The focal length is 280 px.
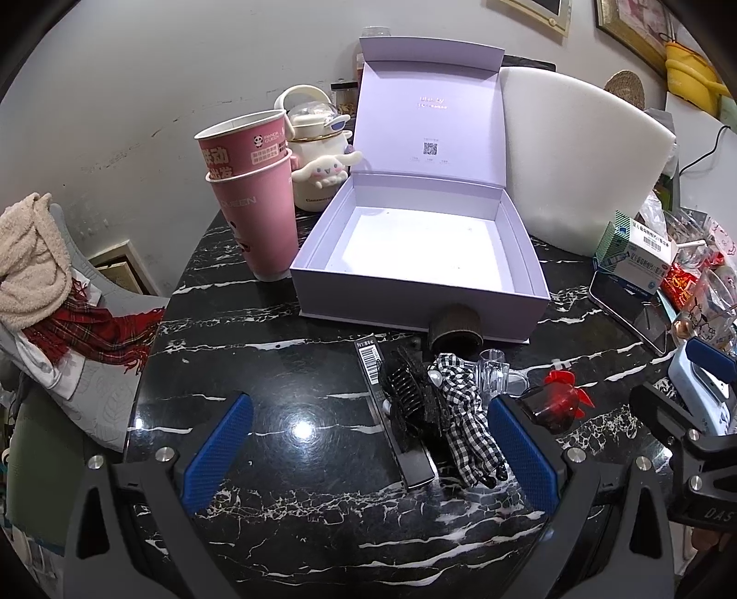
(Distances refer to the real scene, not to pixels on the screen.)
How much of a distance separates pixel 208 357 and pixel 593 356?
0.386 metres

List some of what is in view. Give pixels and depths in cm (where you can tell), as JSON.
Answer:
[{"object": "scarf", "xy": [100, 329]}, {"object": "barcode", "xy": [371, 364]}, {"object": "checkered scrunchie", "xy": [465, 415], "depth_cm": 15.1}, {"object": "cream kettle", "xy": [318, 152], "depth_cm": 32.7}, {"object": "brown cylinder", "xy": [456, 330], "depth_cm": 20.5}, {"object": "black hair comb", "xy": [410, 392], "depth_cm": 16.2}]

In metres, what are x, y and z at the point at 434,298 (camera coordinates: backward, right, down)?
(-0.222, 0.054, -0.010)

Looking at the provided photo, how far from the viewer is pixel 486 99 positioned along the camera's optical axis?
31.4cm

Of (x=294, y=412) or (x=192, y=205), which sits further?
(x=192, y=205)

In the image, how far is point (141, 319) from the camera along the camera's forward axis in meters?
0.624

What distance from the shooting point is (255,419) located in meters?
0.201

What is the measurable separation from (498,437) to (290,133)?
38.6 cm

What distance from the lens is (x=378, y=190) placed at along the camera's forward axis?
383mm

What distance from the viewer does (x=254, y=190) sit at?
8.51 inches

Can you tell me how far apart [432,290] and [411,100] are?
32.5cm

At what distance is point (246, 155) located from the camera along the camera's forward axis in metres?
0.190

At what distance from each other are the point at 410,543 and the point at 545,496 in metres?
0.130

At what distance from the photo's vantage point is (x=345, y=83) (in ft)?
1.378

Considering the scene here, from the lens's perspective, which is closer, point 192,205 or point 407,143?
point 407,143

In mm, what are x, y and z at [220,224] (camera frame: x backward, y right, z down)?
(-417, -248, -148)

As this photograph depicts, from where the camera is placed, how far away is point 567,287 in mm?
286

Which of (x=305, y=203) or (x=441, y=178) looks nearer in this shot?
(x=441, y=178)
